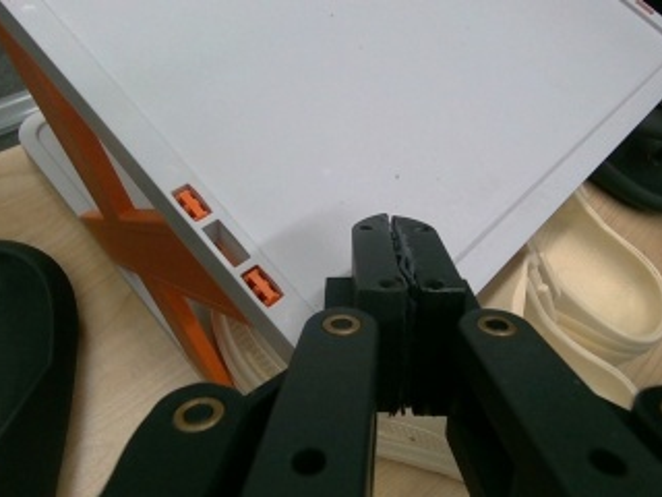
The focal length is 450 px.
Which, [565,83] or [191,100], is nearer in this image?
[191,100]

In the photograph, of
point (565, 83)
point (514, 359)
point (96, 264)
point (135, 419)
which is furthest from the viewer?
point (96, 264)

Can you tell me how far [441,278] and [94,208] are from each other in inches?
9.78

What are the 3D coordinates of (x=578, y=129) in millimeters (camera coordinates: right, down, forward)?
(90, -43, 159)

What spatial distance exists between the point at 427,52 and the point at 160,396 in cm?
21.3

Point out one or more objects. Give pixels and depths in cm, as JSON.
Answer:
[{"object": "white rack", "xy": [373, 114], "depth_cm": 14.0}]

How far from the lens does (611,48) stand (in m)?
0.189

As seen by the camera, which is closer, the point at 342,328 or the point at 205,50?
the point at 342,328

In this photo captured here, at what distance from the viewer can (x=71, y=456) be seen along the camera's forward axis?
222 millimetres

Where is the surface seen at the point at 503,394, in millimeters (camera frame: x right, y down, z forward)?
(23, 19, 58)

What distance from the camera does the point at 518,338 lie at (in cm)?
7.0

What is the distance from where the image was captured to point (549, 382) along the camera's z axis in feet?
0.196

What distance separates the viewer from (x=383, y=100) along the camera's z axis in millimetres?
144

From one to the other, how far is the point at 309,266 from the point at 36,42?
93mm

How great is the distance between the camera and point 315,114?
5.28 inches

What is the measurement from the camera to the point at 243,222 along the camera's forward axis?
11.2cm

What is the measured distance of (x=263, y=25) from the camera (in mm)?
146

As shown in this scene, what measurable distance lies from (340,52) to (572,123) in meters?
0.087
